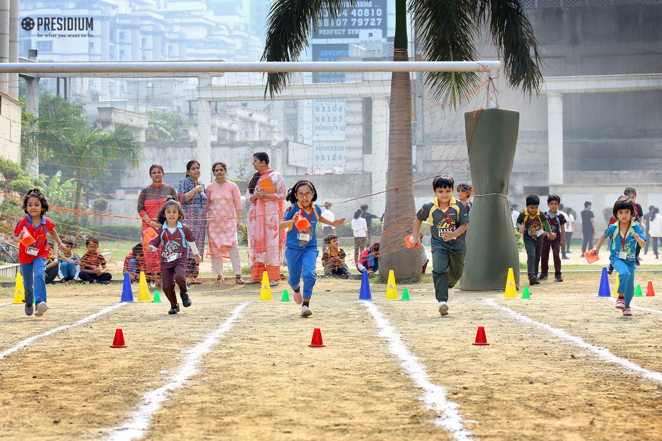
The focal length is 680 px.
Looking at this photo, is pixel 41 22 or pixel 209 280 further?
pixel 41 22

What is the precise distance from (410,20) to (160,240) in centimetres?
801

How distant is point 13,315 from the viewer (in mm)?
8828

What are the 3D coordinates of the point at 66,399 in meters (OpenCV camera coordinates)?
(-1.72, 1.17, 4.44)

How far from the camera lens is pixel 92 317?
8391 millimetres

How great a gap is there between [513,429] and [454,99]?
10.6 metres

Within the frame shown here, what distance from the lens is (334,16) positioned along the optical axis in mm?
13391

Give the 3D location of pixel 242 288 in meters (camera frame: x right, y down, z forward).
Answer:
(-1.60, 1.23, 12.24)

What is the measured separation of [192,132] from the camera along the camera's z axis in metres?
73.8

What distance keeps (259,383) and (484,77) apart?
13717mm

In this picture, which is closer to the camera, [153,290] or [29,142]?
[153,290]

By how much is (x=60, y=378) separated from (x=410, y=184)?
920cm

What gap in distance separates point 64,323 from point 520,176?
3473 centimetres

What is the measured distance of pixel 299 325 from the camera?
7.55 metres

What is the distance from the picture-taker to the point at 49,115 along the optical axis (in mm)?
35844

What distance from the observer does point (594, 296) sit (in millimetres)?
10391

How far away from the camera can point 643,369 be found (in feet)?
16.8

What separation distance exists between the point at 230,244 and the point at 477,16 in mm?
6664

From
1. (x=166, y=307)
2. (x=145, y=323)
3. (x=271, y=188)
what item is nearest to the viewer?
(x=145, y=323)

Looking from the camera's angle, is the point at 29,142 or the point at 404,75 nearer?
the point at 404,75

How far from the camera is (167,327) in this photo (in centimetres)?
748

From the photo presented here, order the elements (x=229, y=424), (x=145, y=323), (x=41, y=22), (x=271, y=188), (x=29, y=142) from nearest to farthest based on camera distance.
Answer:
(x=229, y=424) < (x=145, y=323) < (x=271, y=188) < (x=29, y=142) < (x=41, y=22)

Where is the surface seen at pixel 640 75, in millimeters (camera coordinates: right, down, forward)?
(15089, -7080, 33156)
